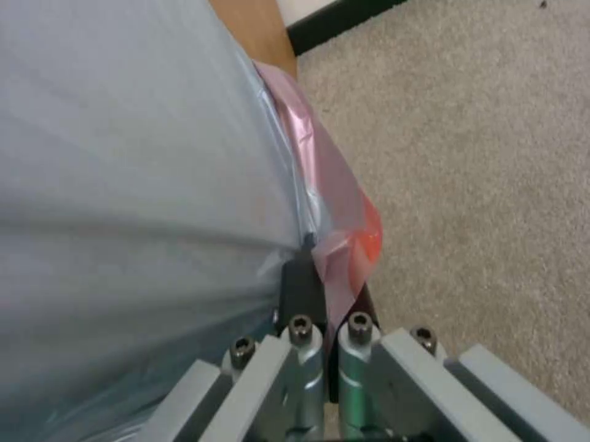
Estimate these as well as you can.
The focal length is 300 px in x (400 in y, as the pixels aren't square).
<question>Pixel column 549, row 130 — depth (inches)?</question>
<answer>14.4 in.</answer>
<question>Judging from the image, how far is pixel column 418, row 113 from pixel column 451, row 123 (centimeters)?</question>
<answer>4.9 cm.</answer>
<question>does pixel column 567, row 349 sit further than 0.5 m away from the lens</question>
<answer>Nope.</answer>
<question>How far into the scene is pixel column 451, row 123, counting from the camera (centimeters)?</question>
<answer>42.6 cm.</answer>
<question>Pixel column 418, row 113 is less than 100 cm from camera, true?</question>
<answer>Yep.</answer>
